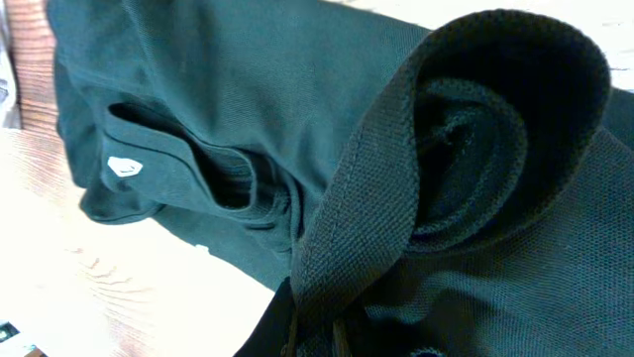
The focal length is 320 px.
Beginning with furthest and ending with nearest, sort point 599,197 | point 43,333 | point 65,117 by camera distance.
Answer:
point 43,333
point 65,117
point 599,197

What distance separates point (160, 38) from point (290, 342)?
160 millimetres

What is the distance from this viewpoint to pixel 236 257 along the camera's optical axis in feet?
0.691

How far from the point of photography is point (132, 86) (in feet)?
0.587

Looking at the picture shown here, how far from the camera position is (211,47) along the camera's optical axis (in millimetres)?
170

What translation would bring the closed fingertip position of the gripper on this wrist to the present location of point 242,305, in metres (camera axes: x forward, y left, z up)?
(0.151, 0.055, -0.064)

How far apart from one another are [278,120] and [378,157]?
0.094 metres

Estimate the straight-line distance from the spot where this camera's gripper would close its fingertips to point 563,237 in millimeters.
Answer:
79

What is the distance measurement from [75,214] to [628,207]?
43.5cm

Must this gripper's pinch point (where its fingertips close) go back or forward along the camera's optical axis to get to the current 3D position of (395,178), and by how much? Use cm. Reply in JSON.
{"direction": "back", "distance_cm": 1.8}

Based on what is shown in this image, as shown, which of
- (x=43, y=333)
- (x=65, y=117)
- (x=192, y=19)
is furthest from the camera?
(x=43, y=333)

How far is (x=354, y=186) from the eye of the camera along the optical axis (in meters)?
0.078

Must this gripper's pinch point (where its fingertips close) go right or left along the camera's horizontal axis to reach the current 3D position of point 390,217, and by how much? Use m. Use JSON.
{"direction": "right", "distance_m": 0.019}

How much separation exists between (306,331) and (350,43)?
125 mm

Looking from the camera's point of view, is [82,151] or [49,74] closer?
[82,151]

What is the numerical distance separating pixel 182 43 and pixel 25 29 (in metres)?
0.255

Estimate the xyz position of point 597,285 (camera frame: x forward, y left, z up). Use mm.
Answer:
(98, -87, -33)

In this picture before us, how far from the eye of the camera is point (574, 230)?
0.098m

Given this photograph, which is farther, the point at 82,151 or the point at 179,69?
the point at 82,151

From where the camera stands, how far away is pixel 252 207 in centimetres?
16.0

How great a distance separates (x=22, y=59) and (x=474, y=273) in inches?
16.98

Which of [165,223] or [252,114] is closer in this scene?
[252,114]

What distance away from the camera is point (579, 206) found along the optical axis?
97 mm

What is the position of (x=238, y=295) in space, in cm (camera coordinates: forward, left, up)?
(24.5, 5.8, -9.0)

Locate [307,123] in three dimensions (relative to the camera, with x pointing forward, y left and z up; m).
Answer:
(0.159, 0.003, 0.027)

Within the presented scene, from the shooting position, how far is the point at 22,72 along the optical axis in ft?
1.067

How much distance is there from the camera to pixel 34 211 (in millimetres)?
403
